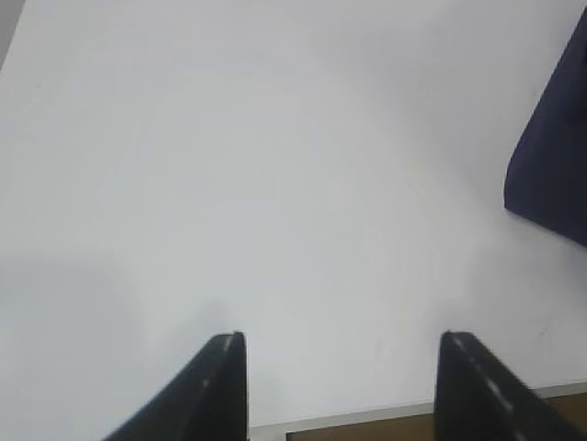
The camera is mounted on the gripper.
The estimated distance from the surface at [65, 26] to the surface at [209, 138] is 21.6 centimetres.
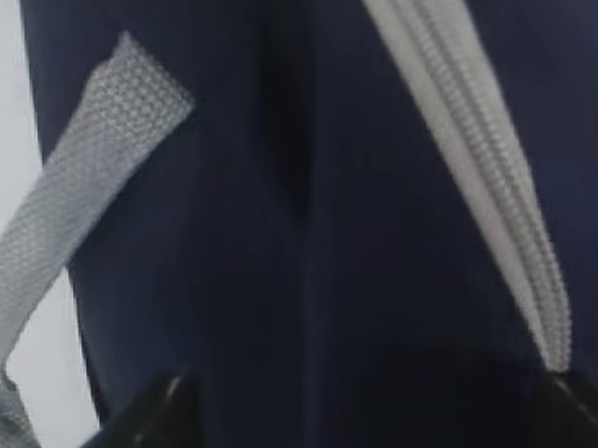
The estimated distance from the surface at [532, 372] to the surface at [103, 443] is 6.2 centimetres.
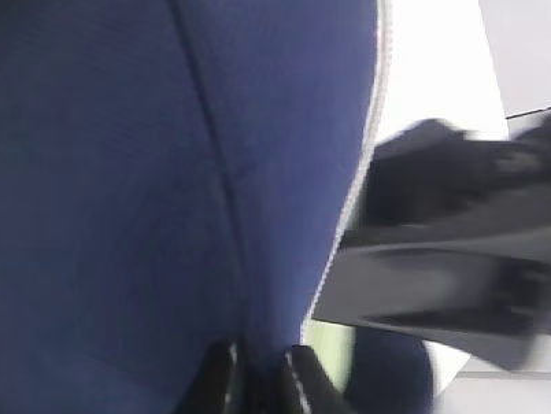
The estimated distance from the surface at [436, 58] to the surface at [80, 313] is 64.2 centimetres.
